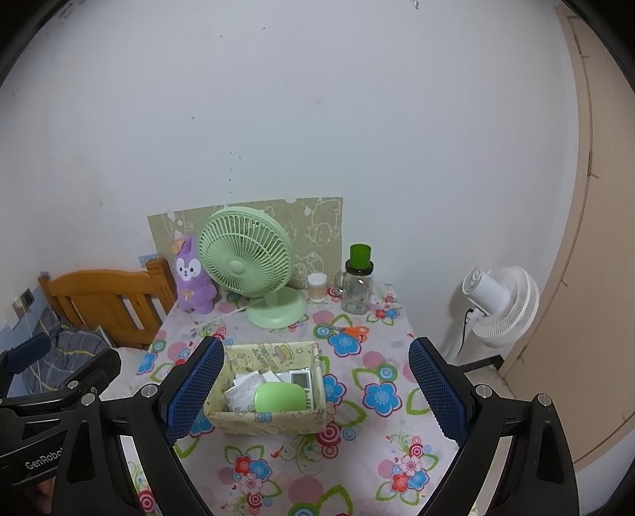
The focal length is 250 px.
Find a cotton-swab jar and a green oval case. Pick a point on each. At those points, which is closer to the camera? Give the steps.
Cotton-swab jar: at (318, 287), depth ≈ 67.5 cm
Green oval case: at (279, 397), depth ≈ 37.9 cm
Depths: 37.9 < 67.5
Closer to the camera: green oval case
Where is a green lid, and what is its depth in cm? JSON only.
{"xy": [360, 256], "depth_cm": 57.0}
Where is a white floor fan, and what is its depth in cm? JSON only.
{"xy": [499, 302], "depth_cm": 60.9}
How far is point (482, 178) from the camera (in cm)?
60.3
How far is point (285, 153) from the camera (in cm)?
56.5
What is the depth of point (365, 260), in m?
0.576
